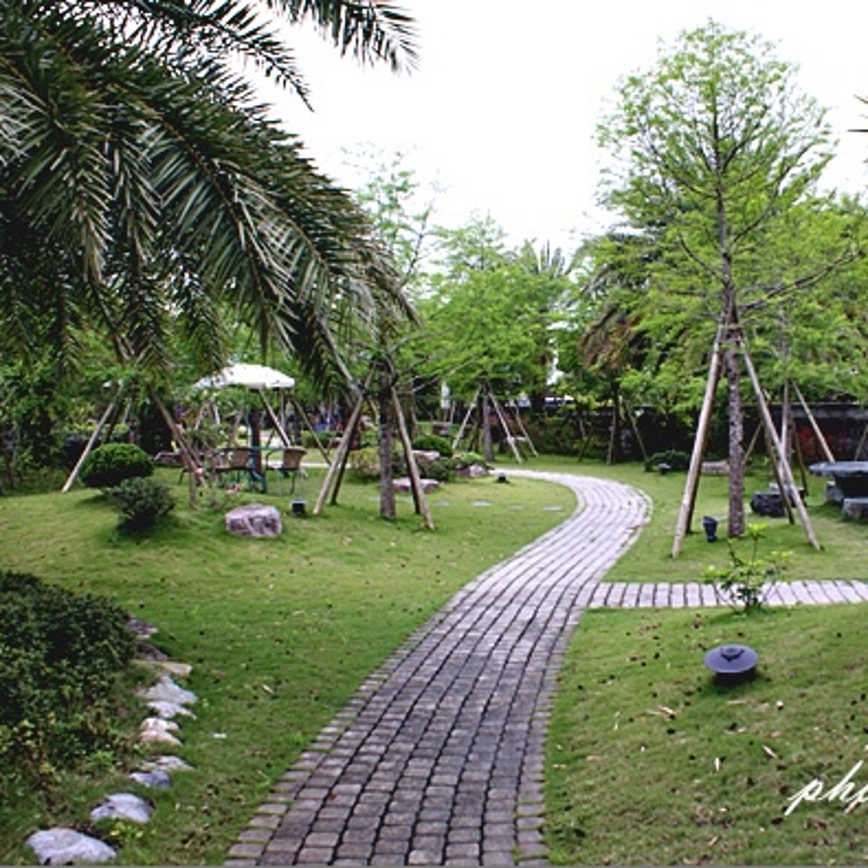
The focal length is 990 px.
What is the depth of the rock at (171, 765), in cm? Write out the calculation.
Edges: (144, 763), (193, 767)
True span ≈ 21.7 cm
Apparent span = √((193 − 144)² + (767 − 763)²) = 49 px
Distance from the camera = focal length × true span ÷ apparent span = 990 × 21.7 ÷ 49 = 438.4 cm
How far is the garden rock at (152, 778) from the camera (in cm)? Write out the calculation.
Edges: (129, 778), (170, 778)
True span ≈ 17.5 cm
Apparent span = 170 − 129 = 41 px
Distance from the camera = focal length × true span ÷ apparent span = 990 × 17.5 ÷ 41 = 422.6 cm
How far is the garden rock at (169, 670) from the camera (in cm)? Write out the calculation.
Edges: (152, 664), (191, 672)
True span ≈ 21.4 cm
Apparent span = √((191 − 152)² + (672 − 664)²) = 40 px
Distance from the camera = focal length × true span ÷ apparent span = 990 × 21.4 ÷ 40 = 529.6 cm
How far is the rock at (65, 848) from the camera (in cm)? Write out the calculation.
Edges: (26, 846), (110, 846)
True span ≈ 28.6 cm
Apparent span = 110 − 26 = 84 px
Distance from the camera = focal length × true span ÷ apparent span = 990 × 28.6 ÷ 84 = 337.1 cm
